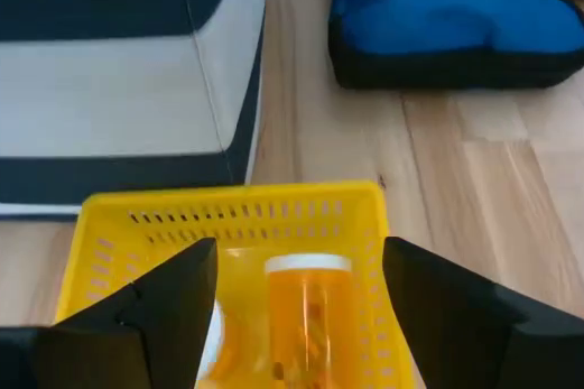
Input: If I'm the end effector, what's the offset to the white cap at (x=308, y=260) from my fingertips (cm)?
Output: 0.7 cm to the right, 3.8 cm down, 6.0 cm forward
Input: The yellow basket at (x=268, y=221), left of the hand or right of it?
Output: left
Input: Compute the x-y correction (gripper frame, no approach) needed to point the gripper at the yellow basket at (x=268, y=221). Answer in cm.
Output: 1.3 cm to the left, 3.2 cm down
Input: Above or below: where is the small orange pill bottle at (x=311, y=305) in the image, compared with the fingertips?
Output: below
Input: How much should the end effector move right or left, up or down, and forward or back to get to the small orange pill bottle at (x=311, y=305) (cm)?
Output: 0.8 cm to the right, 5.6 cm down, 4.9 cm forward
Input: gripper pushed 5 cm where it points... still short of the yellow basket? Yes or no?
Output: yes
